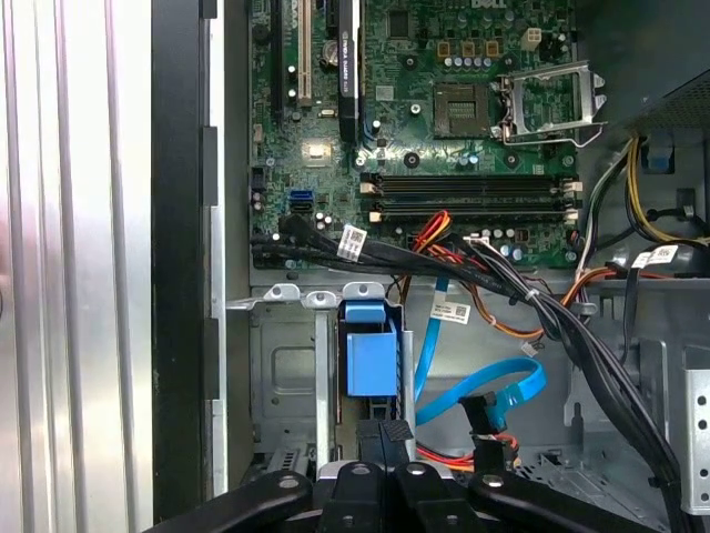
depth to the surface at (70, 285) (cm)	34.2
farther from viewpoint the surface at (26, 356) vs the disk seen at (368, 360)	surface at (26, 356)
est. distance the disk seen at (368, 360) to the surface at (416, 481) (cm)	7.8
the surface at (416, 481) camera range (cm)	10.9
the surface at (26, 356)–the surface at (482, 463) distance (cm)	35.0
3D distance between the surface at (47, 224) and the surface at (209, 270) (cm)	25.1
